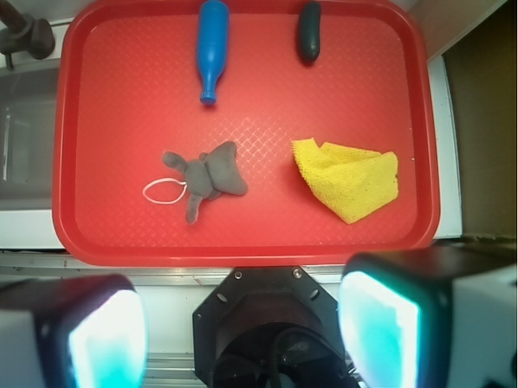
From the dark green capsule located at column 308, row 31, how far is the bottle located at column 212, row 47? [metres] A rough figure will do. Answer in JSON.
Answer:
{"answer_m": 0.10}
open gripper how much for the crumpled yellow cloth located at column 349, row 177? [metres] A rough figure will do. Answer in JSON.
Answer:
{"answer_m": 0.07}
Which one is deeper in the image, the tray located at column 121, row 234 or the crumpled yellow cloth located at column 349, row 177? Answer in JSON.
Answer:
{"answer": "tray"}
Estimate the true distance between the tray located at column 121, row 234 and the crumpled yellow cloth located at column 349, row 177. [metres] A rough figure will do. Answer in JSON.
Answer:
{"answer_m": 0.24}
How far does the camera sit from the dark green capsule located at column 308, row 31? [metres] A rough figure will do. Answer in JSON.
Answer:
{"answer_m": 0.27}
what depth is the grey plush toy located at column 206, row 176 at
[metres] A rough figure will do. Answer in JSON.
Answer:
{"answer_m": 0.26}
